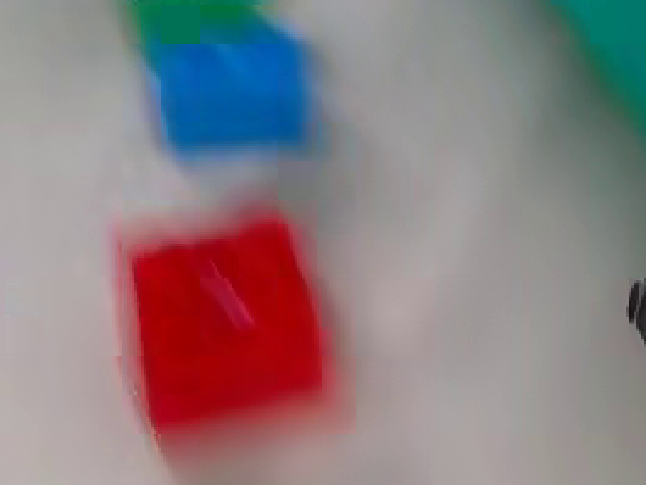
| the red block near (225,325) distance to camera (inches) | 6.2 |
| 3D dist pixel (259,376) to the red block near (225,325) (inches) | 0.4 |
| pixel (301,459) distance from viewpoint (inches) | 6.6 |
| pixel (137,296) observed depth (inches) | 6.3 |
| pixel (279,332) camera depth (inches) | 6.1 |
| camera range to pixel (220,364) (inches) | 6.0 |
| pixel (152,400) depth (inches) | 6.0 |
